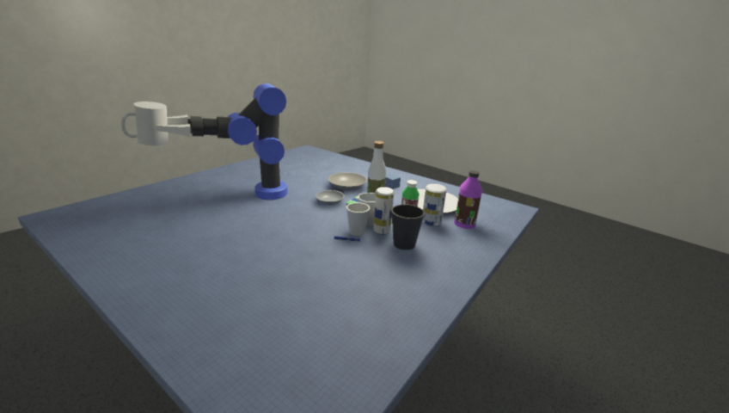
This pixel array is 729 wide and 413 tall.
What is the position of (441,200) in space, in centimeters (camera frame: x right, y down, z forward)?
(23.6, -1.7, 108.0)

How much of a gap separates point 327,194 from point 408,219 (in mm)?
442

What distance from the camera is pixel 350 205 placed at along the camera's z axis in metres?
1.048

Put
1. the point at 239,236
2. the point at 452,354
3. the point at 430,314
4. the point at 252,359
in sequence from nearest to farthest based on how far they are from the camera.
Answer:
1. the point at 252,359
2. the point at 430,314
3. the point at 239,236
4. the point at 452,354

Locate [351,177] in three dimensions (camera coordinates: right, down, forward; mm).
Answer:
(-55, -118, 1441)

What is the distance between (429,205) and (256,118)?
2.021ft

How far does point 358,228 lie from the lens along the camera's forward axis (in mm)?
1028

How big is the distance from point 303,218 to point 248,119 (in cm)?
36.0

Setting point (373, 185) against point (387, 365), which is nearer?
point (387, 365)

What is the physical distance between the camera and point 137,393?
134.5cm

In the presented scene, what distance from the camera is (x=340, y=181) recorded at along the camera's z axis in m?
1.421

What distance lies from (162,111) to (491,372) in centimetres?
157.3

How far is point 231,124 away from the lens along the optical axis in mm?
1092

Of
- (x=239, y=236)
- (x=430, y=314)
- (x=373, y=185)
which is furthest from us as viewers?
(x=373, y=185)

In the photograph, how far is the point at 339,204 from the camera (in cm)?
123.8

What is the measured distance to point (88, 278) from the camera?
0.805 metres

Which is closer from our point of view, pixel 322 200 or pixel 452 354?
pixel 322 200

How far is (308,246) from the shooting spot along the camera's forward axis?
974 mm

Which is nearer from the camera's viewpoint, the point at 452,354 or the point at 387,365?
the point at 387,365

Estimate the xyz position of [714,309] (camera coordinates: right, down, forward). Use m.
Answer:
(1.956, 0.574, 1.966)

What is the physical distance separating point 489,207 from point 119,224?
1.194 meters

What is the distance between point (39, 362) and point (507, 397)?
191.5 cm

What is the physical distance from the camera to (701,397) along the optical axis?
56.89 inches
